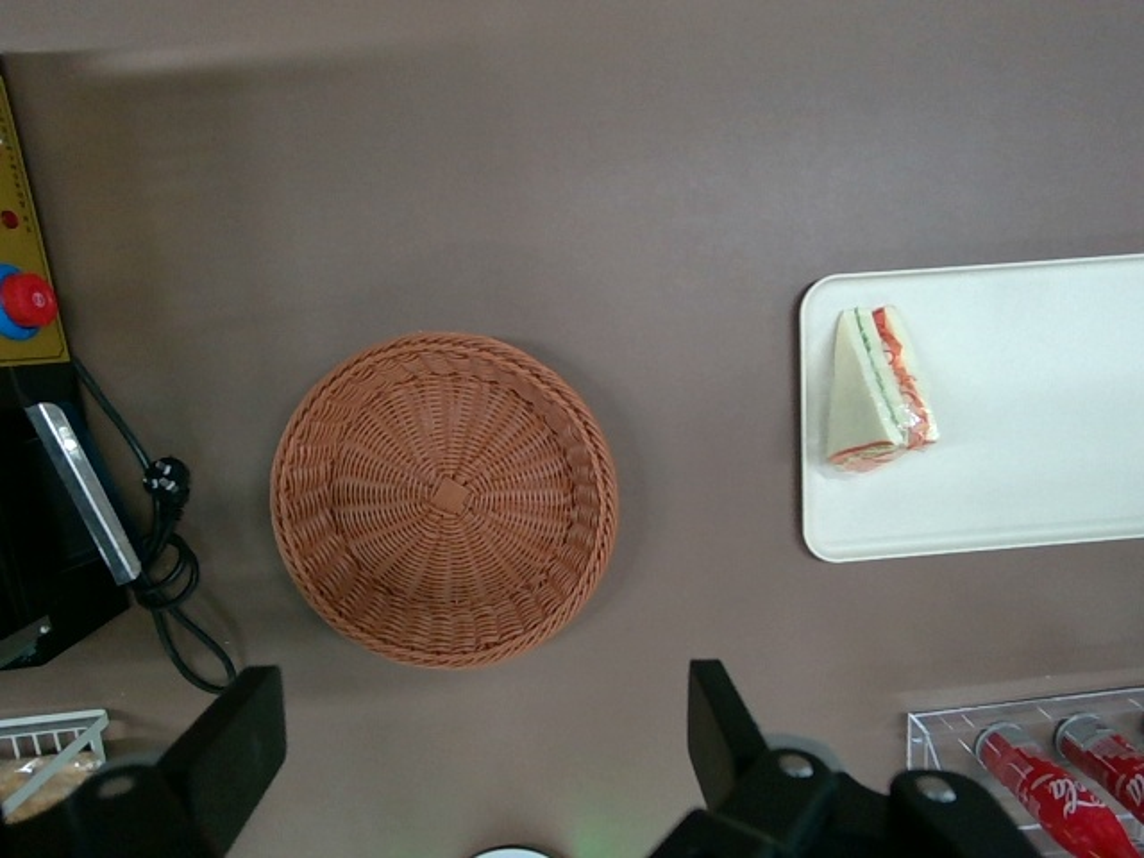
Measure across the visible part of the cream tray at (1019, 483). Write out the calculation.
Real span ≈ 26.7 cm
Edge pixels: (964, 267), (983, 549)
Span in the image = √((983 − 964)² + (549 − 267)²) = 283 px
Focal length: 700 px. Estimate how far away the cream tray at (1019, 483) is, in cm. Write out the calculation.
Depth = focal length × real span / span in the image = 700 × 26.7 / 283 = 66.0 cm
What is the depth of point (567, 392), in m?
0.57
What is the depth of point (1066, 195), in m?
0.61
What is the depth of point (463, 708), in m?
0.68
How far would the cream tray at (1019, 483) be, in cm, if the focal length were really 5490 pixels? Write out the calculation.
Depth = focal length × real span / span in the image = 5490 × 26.7 / 283 = 518.0 cm
